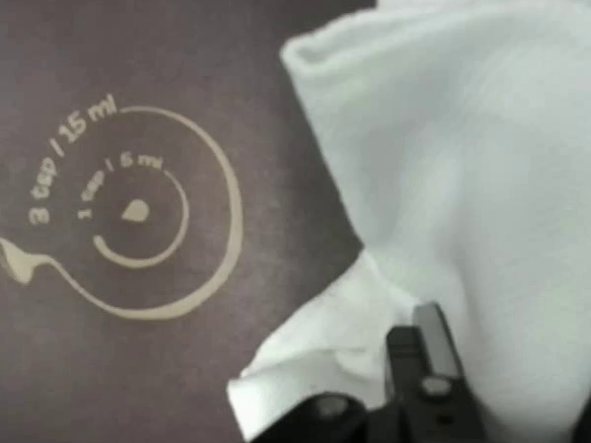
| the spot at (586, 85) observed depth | 129 mm |
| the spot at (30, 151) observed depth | 210 mm |
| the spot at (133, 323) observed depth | 206 mm |
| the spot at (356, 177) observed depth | 157 mm |
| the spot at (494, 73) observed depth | 137 mm |
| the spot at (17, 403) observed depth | 212 mm |
